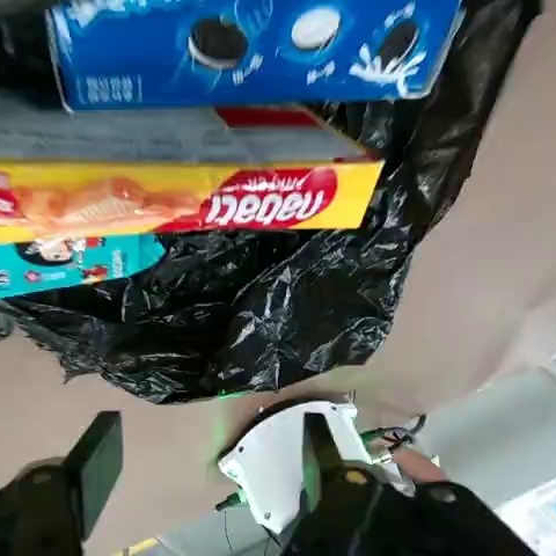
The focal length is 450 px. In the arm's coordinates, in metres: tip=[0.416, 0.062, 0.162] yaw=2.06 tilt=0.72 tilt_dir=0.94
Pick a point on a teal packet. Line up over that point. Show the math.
Teal packet: at (28, 269)
Where the gripper would land: (129, 190)
Error right in the picture ≈ -0.063 m
Error up in the picture ≈ -0.013 m
Picture right, in the arm's axes = (cos(yaw), sin(yaw)) = (cos(2.06), sin(2.06)) = (-0.470, 0.883)
Picture up, in the arm's axes = (-sin(yaw), cos(yaw)) = (-0.883, -0.470)
Move = error right × picture right + error up × picture up = -0.063 × (-0.470, 0.883) + (-0.013) × (-0.883, -0.470) = (0.041, -0.050) m
Goal = tip + move = (0.416, 0.062) + (0.041, -0.050) = (0.457, 0.012) m
Distance to move = √(0.041² + (-0.050)²) = 0.065 m
Lined up already (within 0.02 m)? 0.065 ≥ 0.02, so no
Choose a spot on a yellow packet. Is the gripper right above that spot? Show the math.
Yellow packet: at (122, 192)
Where the gripper would land: (129, 190)
Error right in the picture ≈ -0.010 m
Error up in the picture ≈ 0.058 m
Picture right, in the arm's axes = (cos(yaw), sin(yaw)) = (cos(2.06), sin(2.06)) = (-0.470, 0.883)
Picture up, in the arm's axes = (-sin(yaw), cos(yaw)) = (-0.883, -0.470)
Move = error right × picture right + error up × picture up = -0.010 × (-0.470, 0.883) + 0.058 × (-0.883, -0.470) = (-0.047, -0.036) m
Goal = tip + move = (0.416, 0.062) + (-0.047, -0.036) = (0.369, 0.026) m
Distance to move = √((-0.047)² + (-0.036)²) = 0.059 m
Lined up (within 0.02 m)? 0.059 ≥ 0.02, so no
